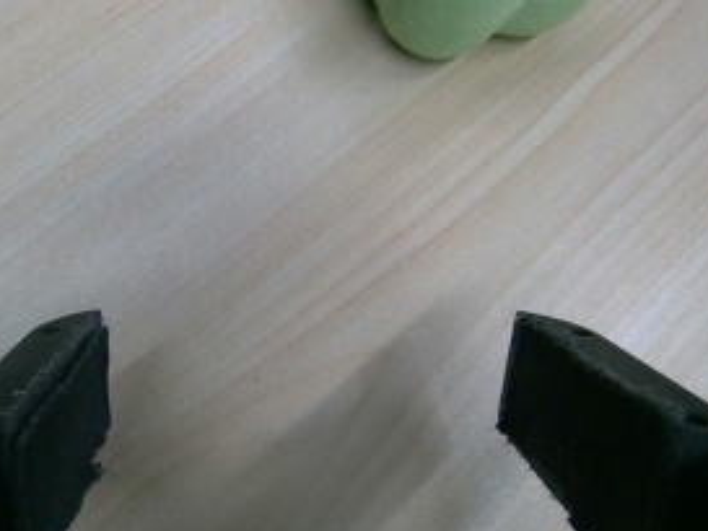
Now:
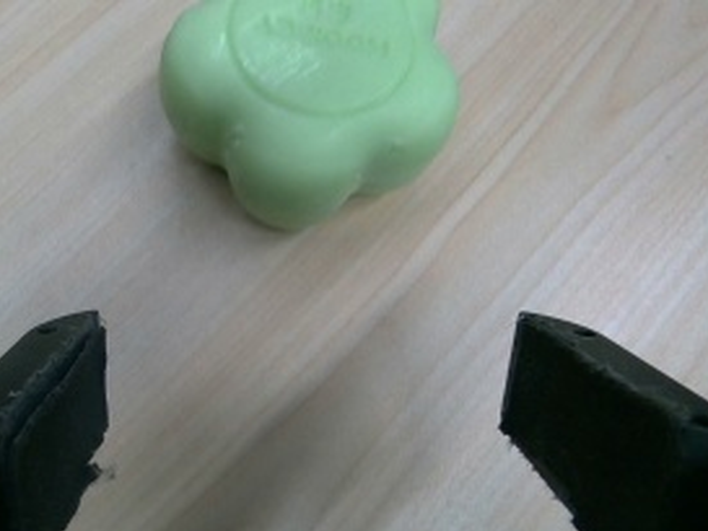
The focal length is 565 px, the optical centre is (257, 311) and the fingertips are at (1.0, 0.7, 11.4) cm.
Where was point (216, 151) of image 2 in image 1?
out of view
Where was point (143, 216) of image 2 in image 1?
[274, 36]
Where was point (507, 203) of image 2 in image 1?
[649, 70]
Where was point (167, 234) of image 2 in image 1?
[300, 55]
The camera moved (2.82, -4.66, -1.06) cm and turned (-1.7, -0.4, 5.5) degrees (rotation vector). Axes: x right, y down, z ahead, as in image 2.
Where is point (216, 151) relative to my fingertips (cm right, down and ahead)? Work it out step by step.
Same point in image 1: out of view, so can't triangulate
Depth by eye ~ 12.4 cm
Right of the camera = (x - centre x) * depth / focal length = (216 - 257) * 12.4 / 565 = -0.9 cm
Down from the camera = (y - centre y) * depth / focal length = (151 - 311) * 12.4 / 565 = -3.5 cm
Offset = (right, down, depth) - fingertips = (-0.9, -3.5, 12.4) - (1.0, 0.7, 11.4) = (-1.9, -4.2, 1.0) cm
Between the fingers? no
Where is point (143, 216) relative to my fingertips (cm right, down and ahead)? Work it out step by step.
Same point in image 1: (274, 36)
Lens distortion: small
With the camera's turn undone = (274, 36) rotated by (1.7, 0.4, -5.5) degrees = (251, 14)
Parallax in y = 14 - 216 = -202 px
Pixels from centre = 14 - 311 = -297 px
Depth = (focal length * move down - pixels from centre * move ahead) / parallax = (565 * (-4.66) - (-297) * (-1.06)) / (-202) = (-2632.9 - 314.82) / (-202) = -2947.72 / (-202) = 14.6 cm
Right of the camera = (x - centre x) * depth / focal length = (143 - 257) * 14.6 / 565 = -2.9 cm
Down from the camera = (y - centre y) * depth / focal length = (216 - 311) * 14.6 / 565 = -2.5 cm
Offset = (right, down, depth) - fingertips = (-2.9, -2.5, 14.6) - (1.0, 0.7, 11.4) = (-3.9, -3.2, 3.2) cm
Between the fingers? no
